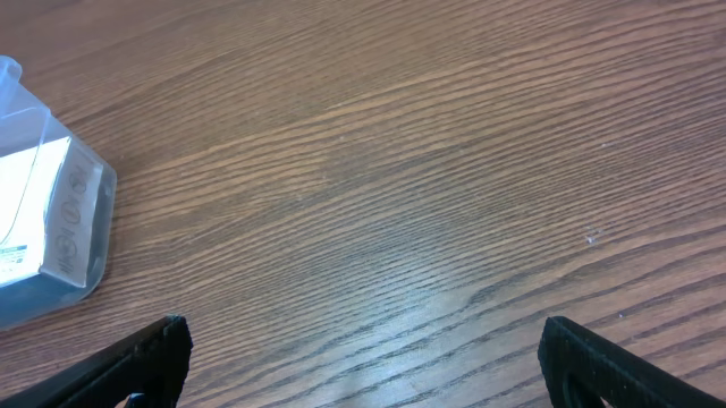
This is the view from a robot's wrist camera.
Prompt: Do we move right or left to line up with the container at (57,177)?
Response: Left.

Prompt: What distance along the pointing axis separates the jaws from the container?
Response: ~14.3 cm.

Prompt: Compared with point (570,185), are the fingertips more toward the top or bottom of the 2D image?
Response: Bottom.

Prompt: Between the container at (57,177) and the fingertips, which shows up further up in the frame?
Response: The container at (57,177).

